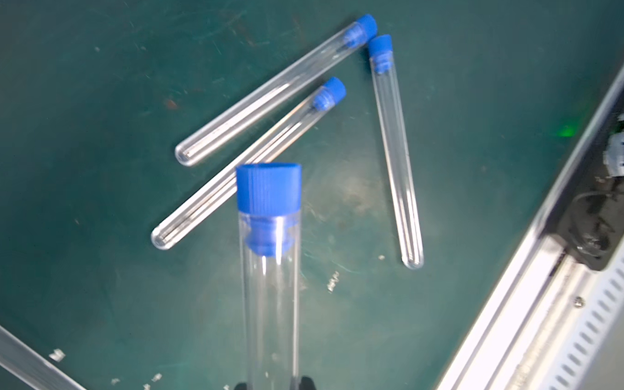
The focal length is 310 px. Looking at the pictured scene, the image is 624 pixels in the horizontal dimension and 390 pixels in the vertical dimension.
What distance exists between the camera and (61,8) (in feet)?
0.549

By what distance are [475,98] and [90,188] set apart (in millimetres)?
289

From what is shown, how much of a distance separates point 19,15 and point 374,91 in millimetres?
229

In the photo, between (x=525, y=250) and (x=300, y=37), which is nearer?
(x=300, y=37)

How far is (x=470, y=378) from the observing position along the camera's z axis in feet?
0.922

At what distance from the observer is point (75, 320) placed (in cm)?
17.7

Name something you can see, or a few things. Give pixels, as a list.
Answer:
- clear test tube (271, 318)

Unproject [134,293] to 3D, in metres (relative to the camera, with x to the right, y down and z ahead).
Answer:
(-0.117, 0.060, 0.188)

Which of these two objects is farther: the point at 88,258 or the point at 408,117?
the point at 408,117

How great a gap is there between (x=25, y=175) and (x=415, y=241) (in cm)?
27.1

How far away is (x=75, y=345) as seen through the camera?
0.177 metres

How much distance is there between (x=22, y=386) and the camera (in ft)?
0.552

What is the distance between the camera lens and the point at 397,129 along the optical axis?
24.5 centimetres

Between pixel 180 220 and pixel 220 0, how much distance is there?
0.450 ft

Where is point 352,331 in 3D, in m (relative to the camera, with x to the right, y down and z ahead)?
(0.030, 0.099, 0.242)

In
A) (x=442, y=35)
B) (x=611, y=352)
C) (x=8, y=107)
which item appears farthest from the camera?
(x=611, y=352)

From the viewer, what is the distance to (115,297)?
18.4 centimetres

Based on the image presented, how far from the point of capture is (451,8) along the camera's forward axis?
25.5cm
